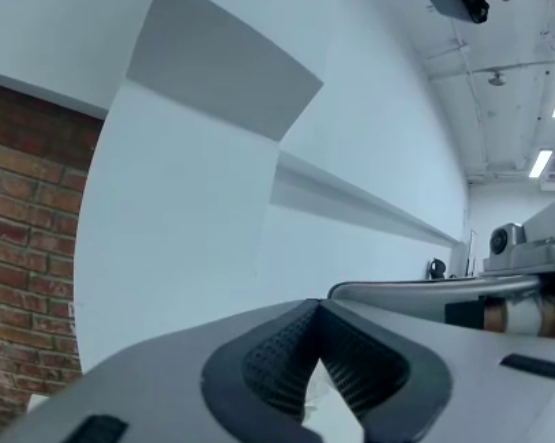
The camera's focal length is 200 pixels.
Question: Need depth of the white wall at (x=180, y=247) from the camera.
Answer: 42.9 centimetres

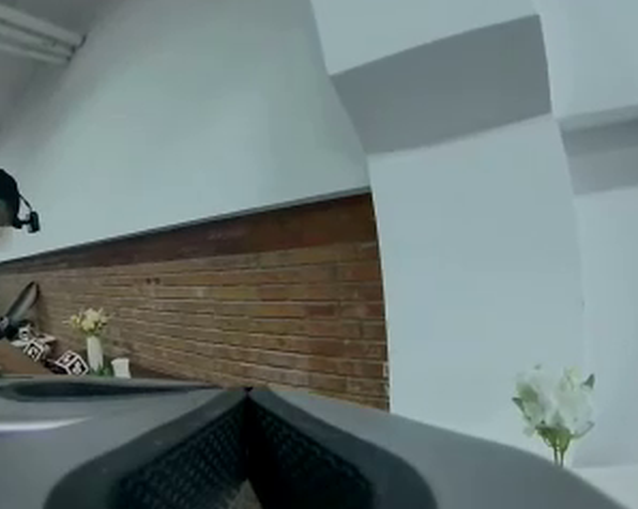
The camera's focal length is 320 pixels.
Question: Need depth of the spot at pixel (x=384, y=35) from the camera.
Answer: 52.9 centimetres

